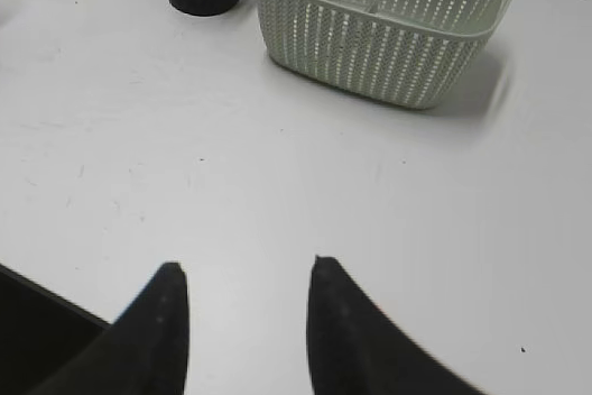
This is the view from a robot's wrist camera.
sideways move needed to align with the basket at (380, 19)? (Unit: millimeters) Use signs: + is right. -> 103
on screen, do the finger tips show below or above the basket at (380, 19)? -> below
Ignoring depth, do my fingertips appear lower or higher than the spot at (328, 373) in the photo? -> higher
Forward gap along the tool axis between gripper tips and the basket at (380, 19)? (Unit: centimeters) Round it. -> 33
